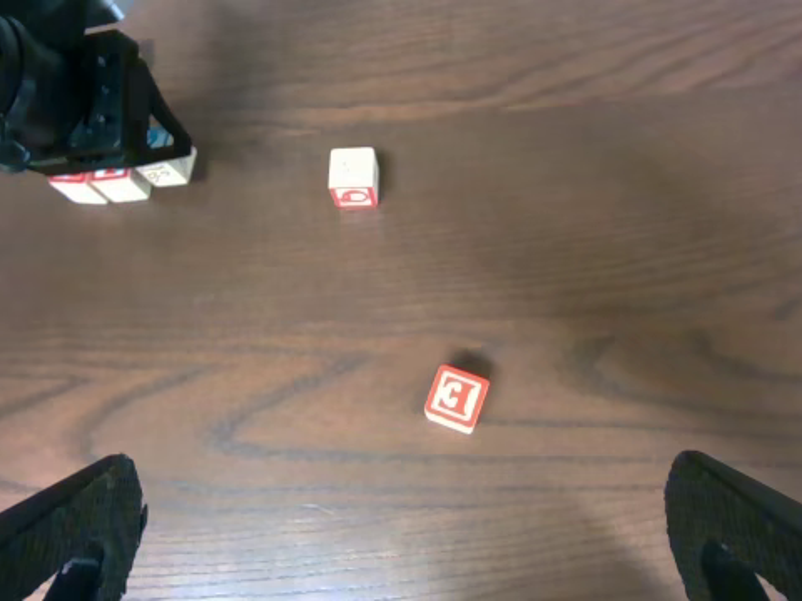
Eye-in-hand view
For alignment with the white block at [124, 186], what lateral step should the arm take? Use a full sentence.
To be in line with the white block at [124, 186], the fingertips should slide 19.9 centimeters left.

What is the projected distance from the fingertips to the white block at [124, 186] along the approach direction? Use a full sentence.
The fingertips would draw even with the white block at [124, 186] after a forward move of 31.7 centimeters.

